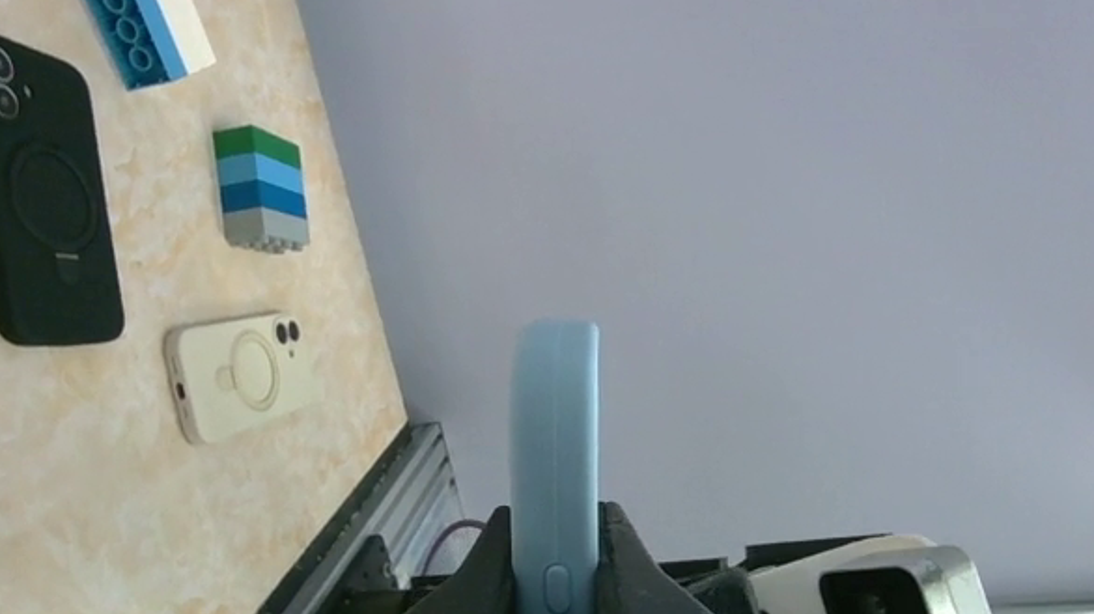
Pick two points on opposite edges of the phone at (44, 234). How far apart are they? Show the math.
Actual size ≈ 15.1 cm
Endpoints: (13, 41), (62, 343)
Size in pixels = √((62 − 13)² + (343 − 41)²) = 306 px
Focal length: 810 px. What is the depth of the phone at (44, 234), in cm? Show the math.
Depth = focal length × actual size ÷ size in pixels = 810 × 15.1 ÷ 306 = 40.0 cm
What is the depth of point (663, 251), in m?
0.809
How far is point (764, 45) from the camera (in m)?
0.718
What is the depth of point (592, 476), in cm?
10.9
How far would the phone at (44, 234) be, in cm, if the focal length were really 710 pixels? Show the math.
Depth = focal length × actual size ÷ size in pixels = 710 × 15.1 ÷ 306 = 35.0 cm
